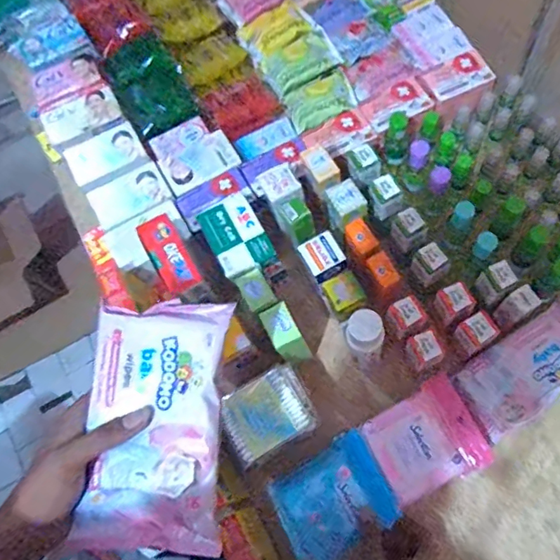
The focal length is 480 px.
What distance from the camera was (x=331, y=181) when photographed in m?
0.556

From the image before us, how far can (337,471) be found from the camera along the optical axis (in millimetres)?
497

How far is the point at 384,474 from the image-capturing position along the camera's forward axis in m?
0.484

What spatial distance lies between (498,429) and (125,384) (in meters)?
0.383

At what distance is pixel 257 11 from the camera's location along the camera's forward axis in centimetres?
75.7

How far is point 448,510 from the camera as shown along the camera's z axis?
50.0cm

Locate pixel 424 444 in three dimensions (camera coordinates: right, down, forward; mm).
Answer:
(156, 176, 491)

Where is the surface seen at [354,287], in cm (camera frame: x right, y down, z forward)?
(8.4, 0.9, 52.5)

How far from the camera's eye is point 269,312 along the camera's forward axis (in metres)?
0.509

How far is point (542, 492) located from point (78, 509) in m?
0.461

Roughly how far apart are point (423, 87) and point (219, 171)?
29.9 centimetres

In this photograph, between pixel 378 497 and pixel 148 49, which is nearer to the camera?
pixel 378 497

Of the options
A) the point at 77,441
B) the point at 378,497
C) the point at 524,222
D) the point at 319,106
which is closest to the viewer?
the point at 77,441

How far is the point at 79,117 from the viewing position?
69.7 cm

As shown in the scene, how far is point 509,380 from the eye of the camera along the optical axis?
514mm

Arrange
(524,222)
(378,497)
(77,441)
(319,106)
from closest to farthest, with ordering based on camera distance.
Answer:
(77,441) → (378,497) → (524,222) → (319,106)

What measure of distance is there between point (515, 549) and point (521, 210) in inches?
15.33

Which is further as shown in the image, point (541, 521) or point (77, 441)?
point (541, 521)

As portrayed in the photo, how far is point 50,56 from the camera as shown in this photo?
0.739 meters

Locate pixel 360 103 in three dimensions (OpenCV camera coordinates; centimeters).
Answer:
(11.4, -24.0, 66.5)

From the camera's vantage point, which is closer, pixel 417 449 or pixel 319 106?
pixel 417 449

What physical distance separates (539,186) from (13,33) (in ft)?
2.619

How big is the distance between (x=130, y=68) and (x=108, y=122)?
10.3cm
